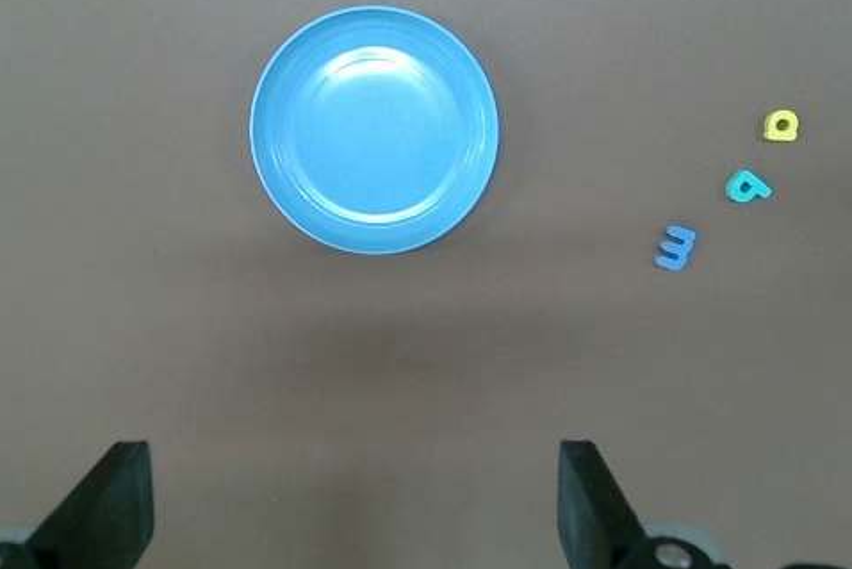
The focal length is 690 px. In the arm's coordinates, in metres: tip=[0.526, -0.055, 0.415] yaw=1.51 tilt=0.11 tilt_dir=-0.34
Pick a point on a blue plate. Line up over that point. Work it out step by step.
Blue plate: pixel (373, 120)
Going straight down, the gripper lands at: (403, 174)
Gap right in the picture ≈ -0.024 m
Gap up in the picture ≈ 0.045 m
Picture right, in the arm's axes = (cos(yaw), sin(yaw)) = (cos(1.51), sin(1.51)) = (0.061, 0.998)
Picture up, in the arm's axes = (-sin(yaw), cos(yaw)) = (-0.998, 0.061)
Move = gap right · picture right + gap up · picture up = -0.024 · (0.061, 0.998) + 0.045 · (-0.998, 0.061) = (-0.046, -0.021) m
Goal = tip + move = (0.526, -0.055) + (-0.046, -0.021) = (0.480, -0.076) m
Length of the move = √((-0.046)² + (-0.021)²) = 0.051 m
Lined up already (within 0.02 m)? 0.051 ≥ 0.02, so no
